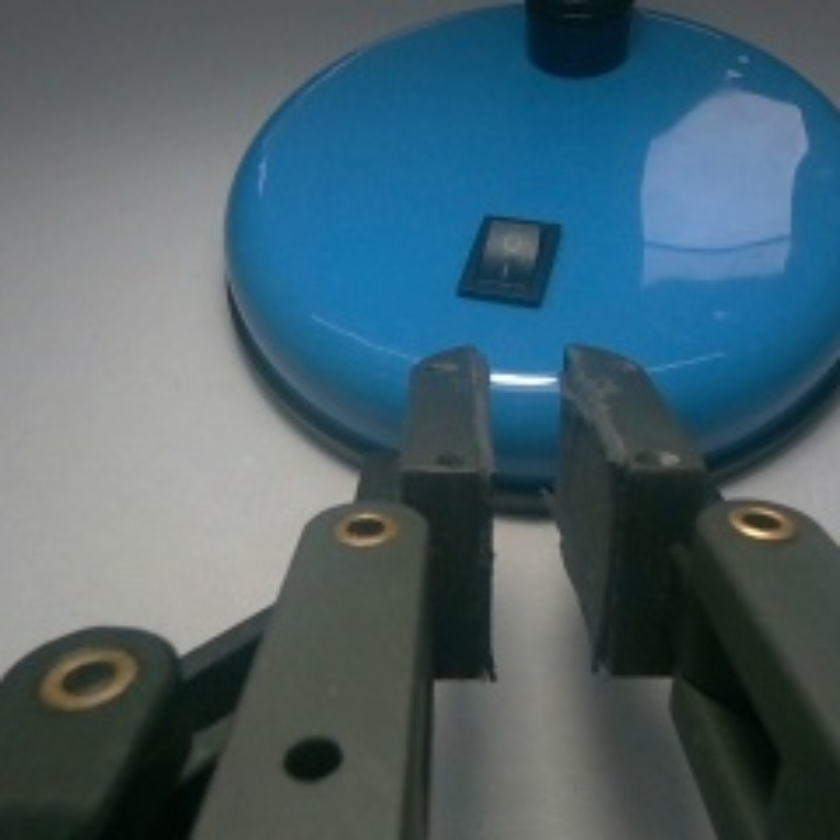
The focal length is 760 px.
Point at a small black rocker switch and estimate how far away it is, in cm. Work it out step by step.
Pixel: (509, 260)
Edges: (469, 252), (551, 269)
Size in pixels = sqrt((551 - 469)^2 + (269 - 252)^2) = 84 px
Physical size: about 1.5 cm
Depth = focal length * physical size / size in pixels = 760 * 1.5 / 84 = 13.6 cm
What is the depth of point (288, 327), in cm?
14.0
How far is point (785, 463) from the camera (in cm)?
14.2
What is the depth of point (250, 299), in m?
0.147
